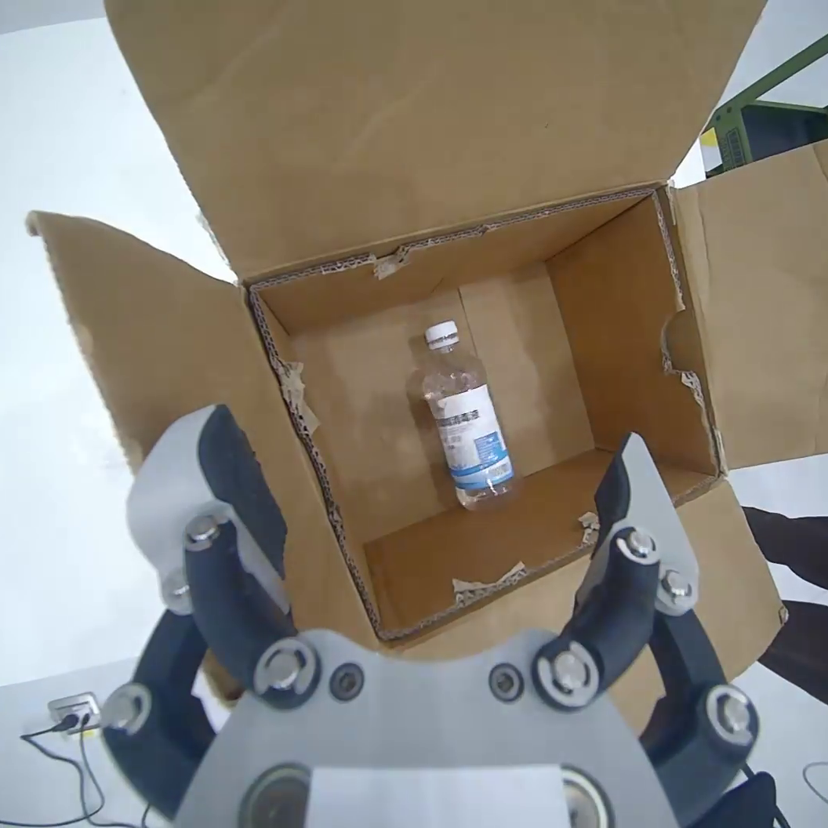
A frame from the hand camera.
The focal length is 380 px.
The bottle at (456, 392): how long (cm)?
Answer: Approx. 17.7 cm.
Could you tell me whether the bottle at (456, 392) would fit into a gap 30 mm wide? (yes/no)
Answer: No.
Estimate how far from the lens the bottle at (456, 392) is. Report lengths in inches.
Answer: Approx. 13.7 in.
